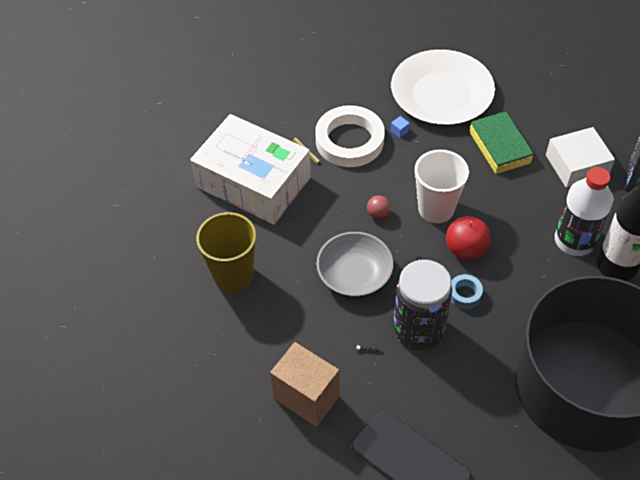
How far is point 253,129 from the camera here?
1.409 metres

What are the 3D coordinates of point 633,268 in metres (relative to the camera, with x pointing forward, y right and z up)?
(1.288, 0.448, -0.041)

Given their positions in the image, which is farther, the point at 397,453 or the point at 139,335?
the point at 139,335

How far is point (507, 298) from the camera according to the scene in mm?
1302

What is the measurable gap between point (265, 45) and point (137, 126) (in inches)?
11.10

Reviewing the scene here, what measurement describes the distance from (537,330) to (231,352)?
42.7 cm

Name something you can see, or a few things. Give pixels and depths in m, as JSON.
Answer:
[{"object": "cup", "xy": [441, 177], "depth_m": 1.379}, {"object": "sponge", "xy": [501, 142], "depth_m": 1.439}]

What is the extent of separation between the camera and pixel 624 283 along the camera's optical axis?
1.179 meters

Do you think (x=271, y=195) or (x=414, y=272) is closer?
(x=414, y=272)

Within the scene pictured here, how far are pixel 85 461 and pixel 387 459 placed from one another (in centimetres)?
39.3

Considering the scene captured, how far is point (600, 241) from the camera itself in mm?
1356

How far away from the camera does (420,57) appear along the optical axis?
1561mm

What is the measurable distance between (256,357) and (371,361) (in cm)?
16.0

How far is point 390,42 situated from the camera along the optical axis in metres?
1.612

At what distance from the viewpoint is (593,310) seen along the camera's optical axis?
4.087 feet

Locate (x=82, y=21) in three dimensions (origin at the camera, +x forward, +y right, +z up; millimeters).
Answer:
(1662, -438, 403)

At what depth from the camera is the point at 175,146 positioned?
148.3cm
